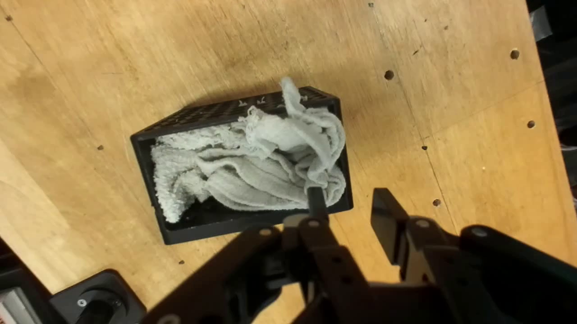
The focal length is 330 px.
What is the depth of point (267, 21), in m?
0.316
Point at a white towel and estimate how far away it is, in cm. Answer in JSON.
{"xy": [251, 161], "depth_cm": 23.0}
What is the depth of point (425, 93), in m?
0.348
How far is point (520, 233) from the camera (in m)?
0.407
